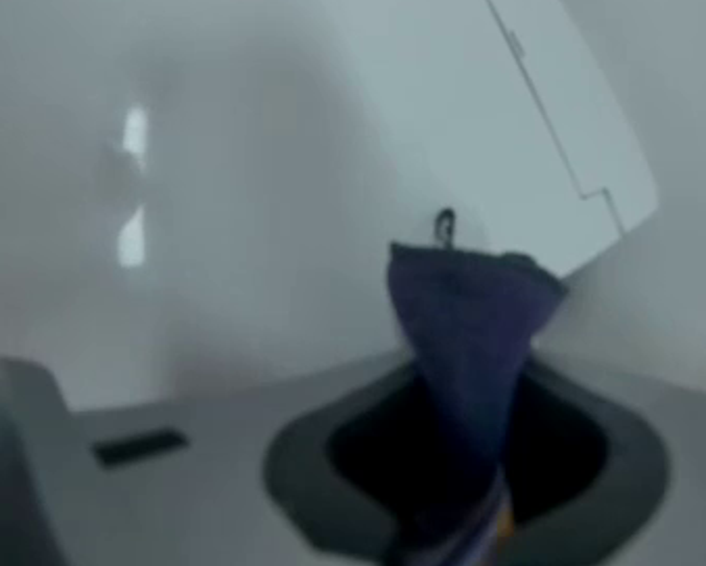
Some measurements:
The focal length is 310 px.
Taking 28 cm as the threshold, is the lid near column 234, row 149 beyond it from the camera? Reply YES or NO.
NO.
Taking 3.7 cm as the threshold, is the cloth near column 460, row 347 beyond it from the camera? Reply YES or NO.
YES.
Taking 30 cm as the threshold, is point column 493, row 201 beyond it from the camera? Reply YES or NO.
NO.
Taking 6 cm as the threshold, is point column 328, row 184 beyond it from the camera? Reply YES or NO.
YES.
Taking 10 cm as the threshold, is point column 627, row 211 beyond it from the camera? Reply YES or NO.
YES.
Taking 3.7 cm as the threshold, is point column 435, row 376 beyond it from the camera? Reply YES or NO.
YES.
